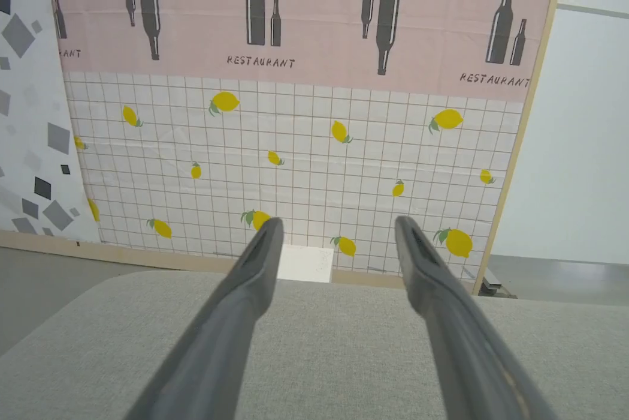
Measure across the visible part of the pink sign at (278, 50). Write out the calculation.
True size ≈ 125.5 cm
Endpoints: (60, 50), (537, 50)
Apparent size = 537 − 60 = 477 px
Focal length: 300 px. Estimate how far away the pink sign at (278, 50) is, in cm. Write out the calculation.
Distance from the camera = focal length × true size / apparent size = 300 × 125.5 / 477 = 78.9 cm
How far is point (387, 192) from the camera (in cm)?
85.7
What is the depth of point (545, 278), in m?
1.08
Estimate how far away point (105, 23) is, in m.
0.74
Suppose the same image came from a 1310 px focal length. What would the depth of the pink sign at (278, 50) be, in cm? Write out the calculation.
Distance from the camera = focal length × true size / apparent size = 1310 × 125.5 / 477 = 344.7 cm
